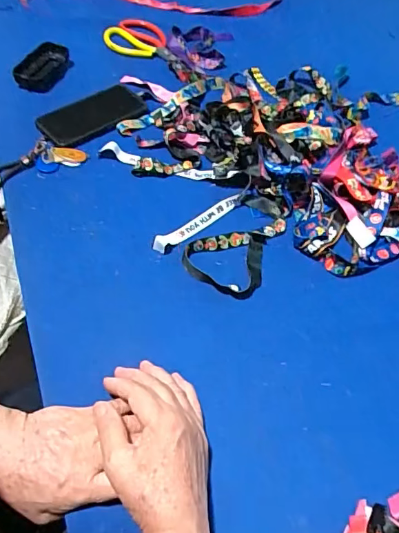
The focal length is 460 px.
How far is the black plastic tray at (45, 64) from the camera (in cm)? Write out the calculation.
Endpoints: (21, 88), (65, 46)
Physical span ~ 9.9 cm
Span in pixels = sqrt((65 - 21)**2 + (88 - 46)**2) = 61 px
Depth = focal length * physical span / span in pixels = 460 * 9.9 / 61 = 74.7 cm
